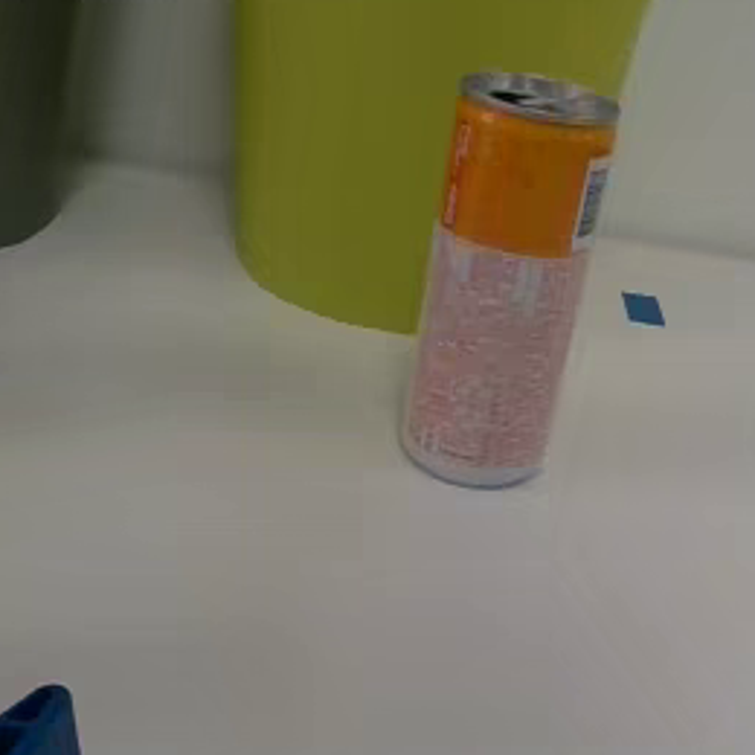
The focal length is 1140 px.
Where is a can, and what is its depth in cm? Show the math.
Position in the image: (506, 283)
Edges: (467, 487), (543, 79)
Apparent span = sqrt((543 - 467)^2 + (487 - 79)^2) = 415 px
Actual span ≈ 13.9 cm
Depth = focal length * actual span / apparent span = 1140 * 13.9 / 415 = 38.2 cm
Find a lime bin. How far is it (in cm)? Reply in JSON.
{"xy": [445, 13], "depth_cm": 42.7}
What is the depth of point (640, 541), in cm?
38.7
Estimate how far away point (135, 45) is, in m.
0.605
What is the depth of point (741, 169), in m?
0.655
